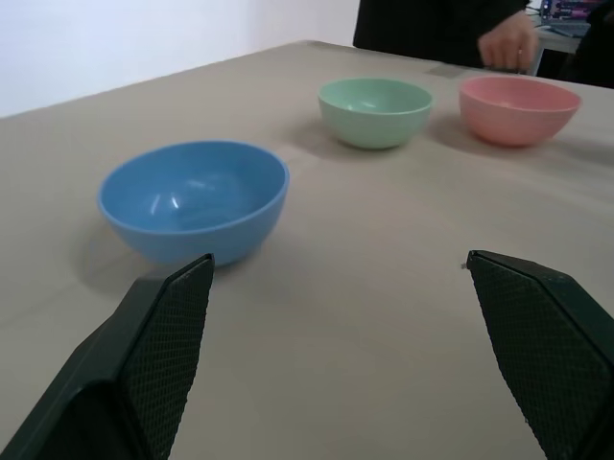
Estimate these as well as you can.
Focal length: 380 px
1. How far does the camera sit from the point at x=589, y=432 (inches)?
2.4 in or so.
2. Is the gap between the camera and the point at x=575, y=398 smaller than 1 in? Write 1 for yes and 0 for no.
0
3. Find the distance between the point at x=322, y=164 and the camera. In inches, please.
It's roughly 16.0 in from the lens.
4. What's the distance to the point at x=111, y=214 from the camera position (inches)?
Roughly 10.0 in from the viewpoint.
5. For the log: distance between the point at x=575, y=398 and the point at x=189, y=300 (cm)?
About 7.6 cm, straight-line.
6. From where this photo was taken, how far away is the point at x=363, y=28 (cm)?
Roughly 88.3 cm.
